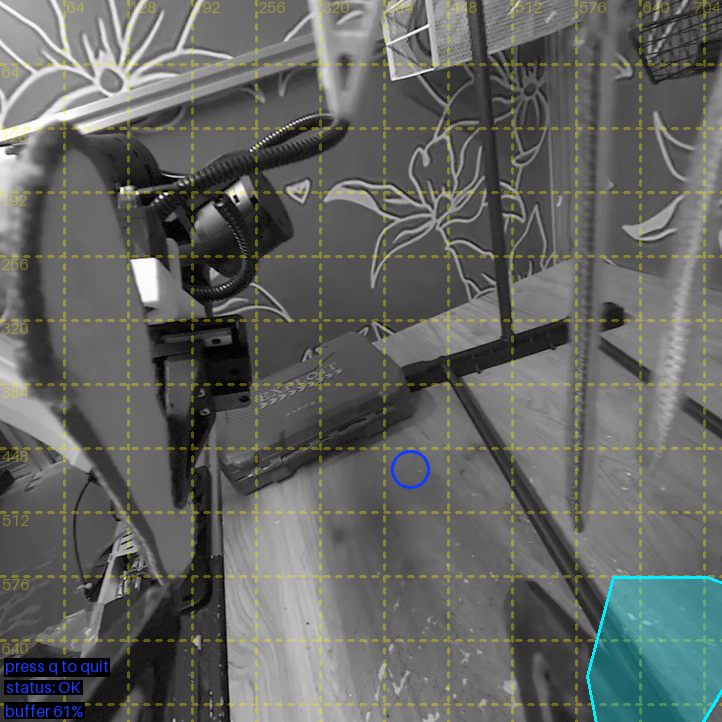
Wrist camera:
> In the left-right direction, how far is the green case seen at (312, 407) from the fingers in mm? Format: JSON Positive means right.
{"right_mm": -40}
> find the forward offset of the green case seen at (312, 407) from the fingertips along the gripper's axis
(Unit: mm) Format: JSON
{"value_mm": 381}
